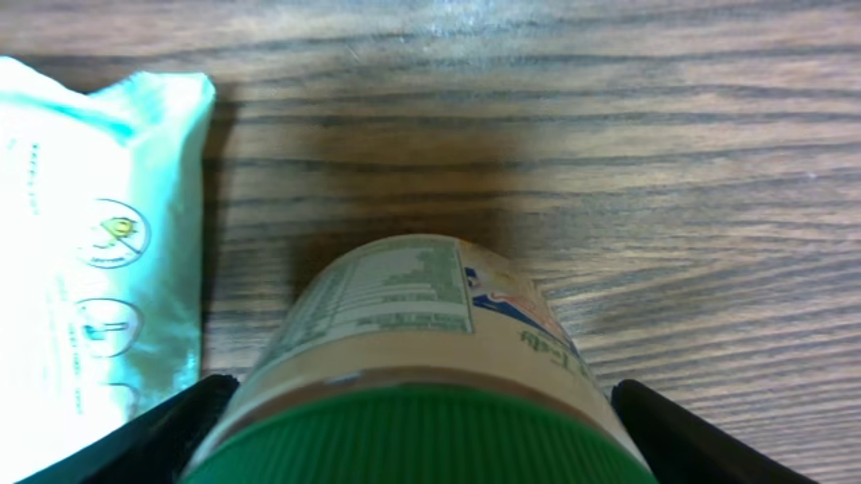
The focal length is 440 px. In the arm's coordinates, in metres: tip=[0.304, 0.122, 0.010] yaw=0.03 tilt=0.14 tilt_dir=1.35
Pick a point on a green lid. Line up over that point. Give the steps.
Green lid: pixel (408, 432)
Spot straight below the gripper: (423, 353)
Gap right in the picture: about -0.003 m
Gap up in the picture: about 0.025 m (as if seen from straight overhead; perspective puts the point's pixel below the landing spot)
Picture right, in the arm's axes = (cos(yaw), sin(yaw)) = (cos(0.03), sin(0.03)) = (1.000, 0.030)
Picture up, in the arm's axes = (-sin(yaw), cos(yaw)) = (-0.030, 1.000)
Move = gap right * picture right + gap up * picture up = -0.003 * (1.000, 0.030) + 0.025 * (-0.030, 1.000) = (-0.004, 0.025) m
Target = tip + move = (0.304, 0.122) + (-0.004, 0.025) = (0.300, 0.147) m
Length of the move = sqrt((-0.004)^2 + 0.025^2) = 0.025 m
Lined up before moving (within 0.02 m)? 0.025 >= 0.02, so no
